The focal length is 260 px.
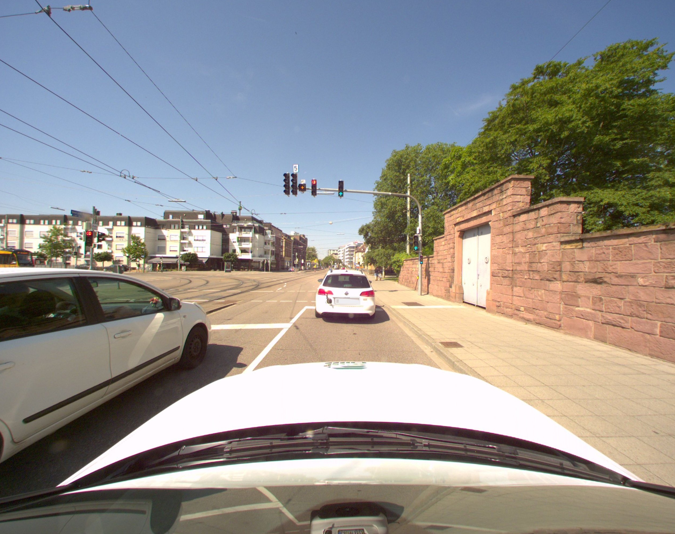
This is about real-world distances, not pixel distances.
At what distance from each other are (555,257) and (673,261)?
205cm

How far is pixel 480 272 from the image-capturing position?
9191 mm

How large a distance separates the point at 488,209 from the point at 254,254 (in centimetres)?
6800

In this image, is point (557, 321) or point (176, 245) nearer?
point (557, 321)

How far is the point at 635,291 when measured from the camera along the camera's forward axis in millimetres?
4070

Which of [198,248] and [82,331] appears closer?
[82,331]

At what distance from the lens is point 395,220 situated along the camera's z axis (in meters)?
23.0

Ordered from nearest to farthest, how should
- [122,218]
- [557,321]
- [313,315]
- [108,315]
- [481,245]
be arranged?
[108,315], [557,321], [313,315], [481,245], [122,218]

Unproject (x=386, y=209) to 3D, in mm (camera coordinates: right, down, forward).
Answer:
(4359, -5040, 22909)

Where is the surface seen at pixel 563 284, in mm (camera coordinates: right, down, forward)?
(4778, 365, 5434)

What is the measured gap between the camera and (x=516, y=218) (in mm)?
6881

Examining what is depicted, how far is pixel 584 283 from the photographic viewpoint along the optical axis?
4.94 meters

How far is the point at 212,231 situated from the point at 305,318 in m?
67.3

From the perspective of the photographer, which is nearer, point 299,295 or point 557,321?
point 557,321

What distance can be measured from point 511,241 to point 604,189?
8.61 m

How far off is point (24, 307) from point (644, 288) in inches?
317

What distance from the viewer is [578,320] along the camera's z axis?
5106 millimetres

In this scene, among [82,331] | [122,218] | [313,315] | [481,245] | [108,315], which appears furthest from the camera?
[122,218]

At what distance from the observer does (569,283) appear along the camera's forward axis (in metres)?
5.30

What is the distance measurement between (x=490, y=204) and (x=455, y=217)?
255 cm

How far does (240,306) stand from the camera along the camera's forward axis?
1007 centimetres

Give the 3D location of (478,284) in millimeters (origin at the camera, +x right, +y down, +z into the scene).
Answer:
(5069, 609, 9292)

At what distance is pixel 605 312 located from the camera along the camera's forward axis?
456 centimetres
